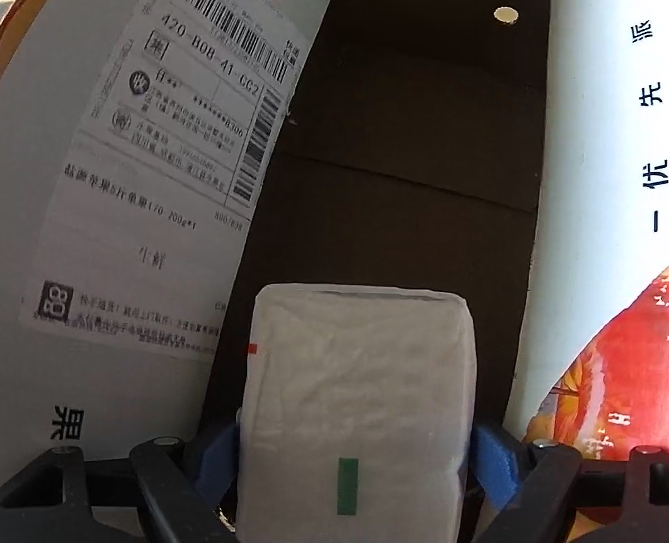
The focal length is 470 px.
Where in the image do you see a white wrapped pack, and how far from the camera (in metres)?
(358, 376), 0.121 metres

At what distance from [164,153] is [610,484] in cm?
12.9

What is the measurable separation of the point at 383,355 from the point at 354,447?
0.026 m

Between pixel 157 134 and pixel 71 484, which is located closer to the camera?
pixel 71 484

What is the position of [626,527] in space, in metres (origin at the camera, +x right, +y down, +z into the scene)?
(0.046, 0.039, 0.055)

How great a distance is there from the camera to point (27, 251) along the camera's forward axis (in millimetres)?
81

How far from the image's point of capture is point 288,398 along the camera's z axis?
4.69 inches

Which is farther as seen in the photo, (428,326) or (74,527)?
(428,326)

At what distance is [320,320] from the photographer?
0.123m

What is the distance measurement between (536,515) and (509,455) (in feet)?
0.106

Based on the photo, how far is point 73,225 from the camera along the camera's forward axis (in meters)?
0.092

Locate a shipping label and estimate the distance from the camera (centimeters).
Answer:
(169, 162), 11.3 centimeters

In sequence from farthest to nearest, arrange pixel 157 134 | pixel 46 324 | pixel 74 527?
pixel 157 134 > pixel 46 324 > pixel 74 527

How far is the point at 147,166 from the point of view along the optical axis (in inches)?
4.24

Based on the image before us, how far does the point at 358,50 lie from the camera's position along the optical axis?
22.3 centimetres

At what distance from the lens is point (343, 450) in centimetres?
11.7

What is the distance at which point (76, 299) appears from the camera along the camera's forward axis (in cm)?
9.4

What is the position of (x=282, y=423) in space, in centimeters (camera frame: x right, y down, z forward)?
(-1.4, 4.0, 11.8)

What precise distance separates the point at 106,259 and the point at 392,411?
8.2 cm
